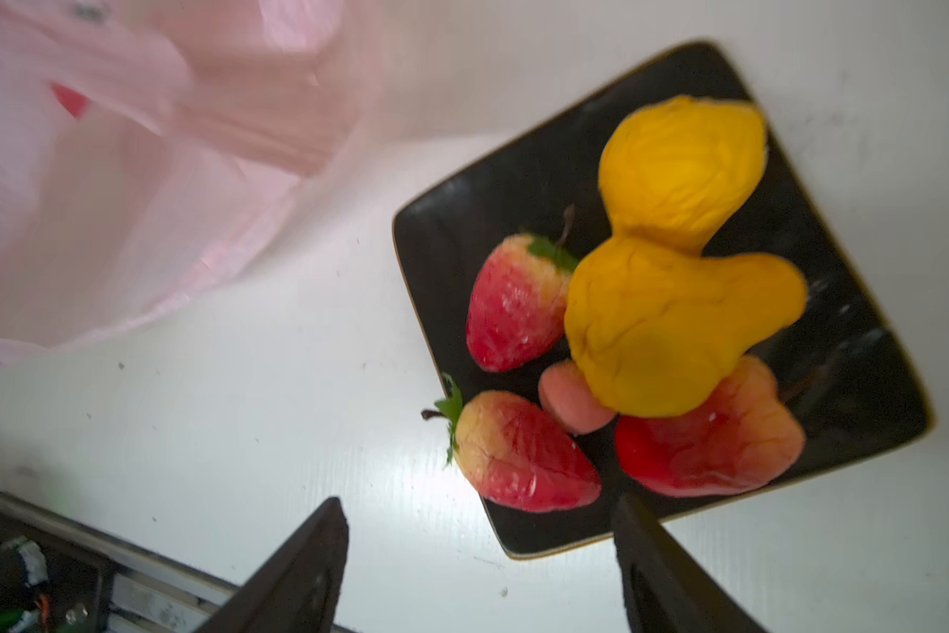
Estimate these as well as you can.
Measure the sideways offset of the yellow fruit at (683, 159) from the jaws. [m] 0.080m right
What lateral offset separates the dark tray at (837, 359) from the gripper's fingertips (m)? 0.159m right
I want to know how far the yellow fruit at (683, 159) is from the camera. [m] 0.137m
How far is it, along the gripper's heading, from the fingertips to the dark tray at (837, 359) (m)? 0.070m
Need the vertical delta between the gripper's pointing axis and the yellow fruit at (683, 159) in end-effector coordinates. [m] 0.075m up
